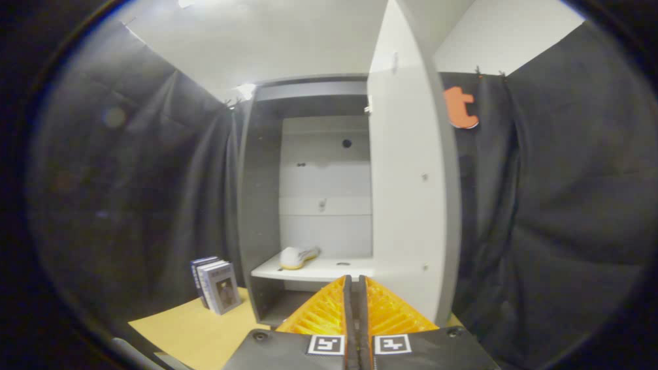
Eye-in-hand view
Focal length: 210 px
depth at the shelf at [319, 269] ... 57.6 centimeters.
measured depth of the spot at pixel [189, 254] ... 84.1 centimeters.
estimated depth of the cabinet at [263, 209] ... 66.0 centimeters.
the spot at pixel [510, 225] camera range ... 67.4 centimeters.
